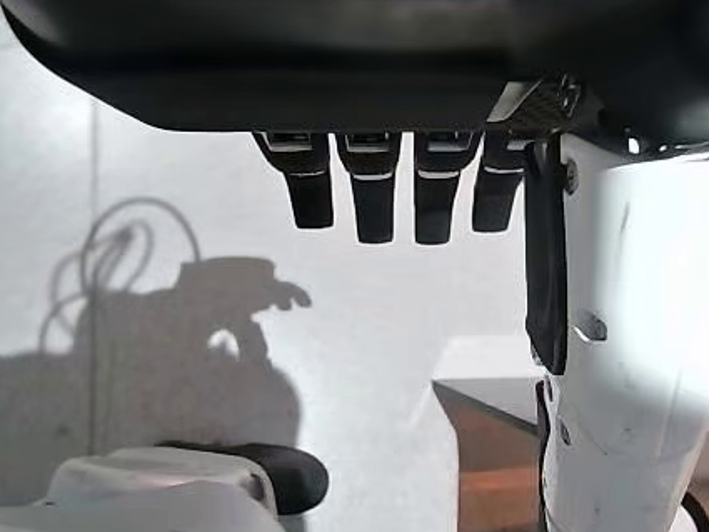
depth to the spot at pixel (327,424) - 60.1 centimeters
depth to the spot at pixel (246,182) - 62.9 centimeters
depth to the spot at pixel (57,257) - 56.5 centimeters
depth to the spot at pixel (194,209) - 60.8 centimeters
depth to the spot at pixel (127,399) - 55.6 centimeters
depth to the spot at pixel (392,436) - 61.6 centimeters
